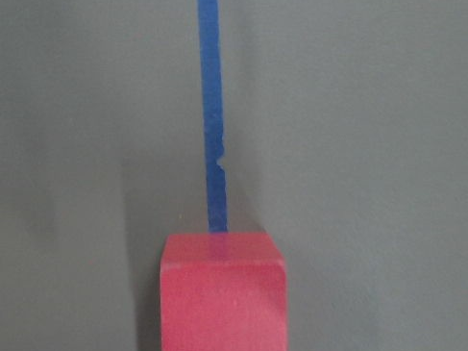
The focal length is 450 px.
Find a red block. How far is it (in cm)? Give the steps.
Position in the image: (224, 296)
Opposite edges: (160, 298), (285, 298)
Span in pixels = 285 - 160 = 125 px
True span ≈ 5.0 cm
Depth = focal length * true span / span in pixels = 450 * 5.0 / 125 = 18.0 cm
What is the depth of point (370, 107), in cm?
22.1
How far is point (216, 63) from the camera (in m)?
0.221
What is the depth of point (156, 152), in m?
0.223
